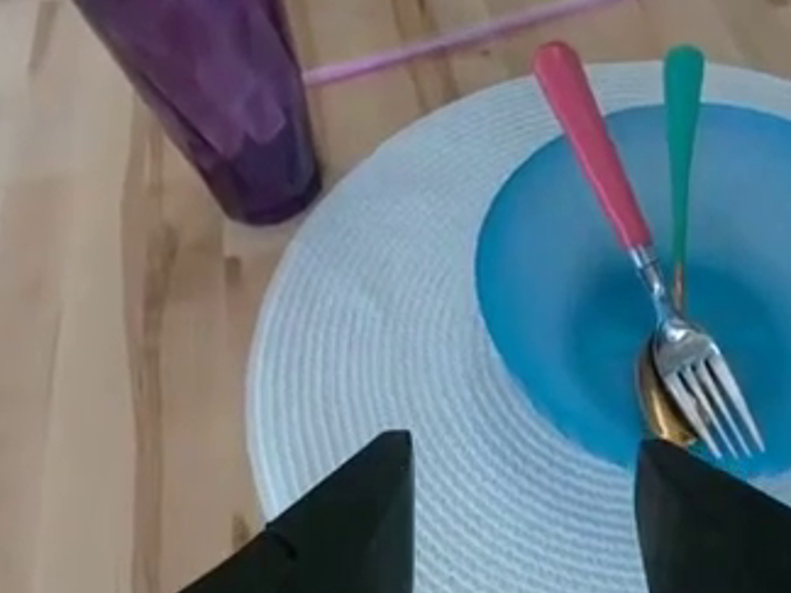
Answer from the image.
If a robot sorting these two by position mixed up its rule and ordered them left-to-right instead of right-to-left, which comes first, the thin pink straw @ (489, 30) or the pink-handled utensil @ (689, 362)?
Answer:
The thin pink straw.
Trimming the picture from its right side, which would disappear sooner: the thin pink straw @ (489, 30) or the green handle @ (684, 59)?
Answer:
The green handle.
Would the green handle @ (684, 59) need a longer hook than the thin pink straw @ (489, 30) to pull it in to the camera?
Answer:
No.
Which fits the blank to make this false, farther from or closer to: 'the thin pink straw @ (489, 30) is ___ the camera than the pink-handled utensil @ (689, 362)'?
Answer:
Closer to.
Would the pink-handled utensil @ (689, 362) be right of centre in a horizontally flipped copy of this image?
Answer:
No.
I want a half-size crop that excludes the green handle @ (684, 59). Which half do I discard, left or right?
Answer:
Right.
